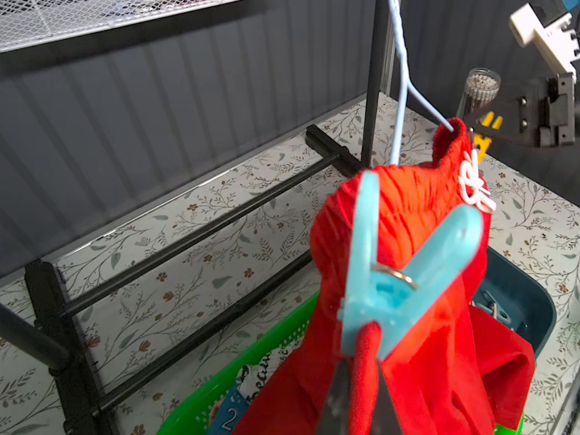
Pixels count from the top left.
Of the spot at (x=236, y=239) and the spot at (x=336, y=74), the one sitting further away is the spot at (x=336, y=74).
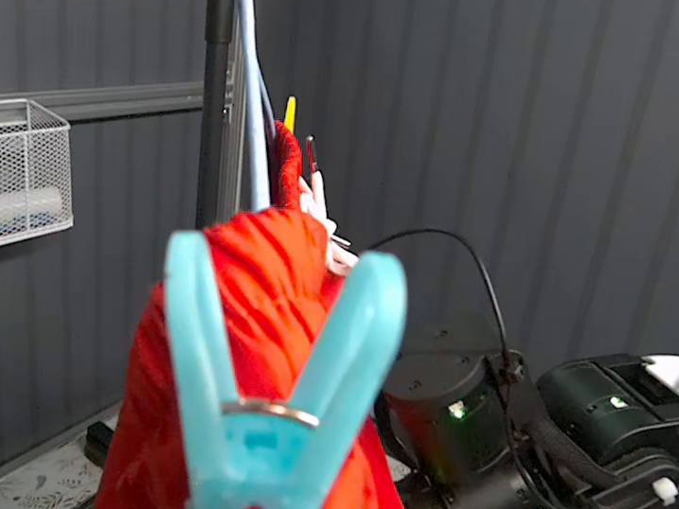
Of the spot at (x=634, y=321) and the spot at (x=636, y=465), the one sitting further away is the spot at (x=634, y=321).
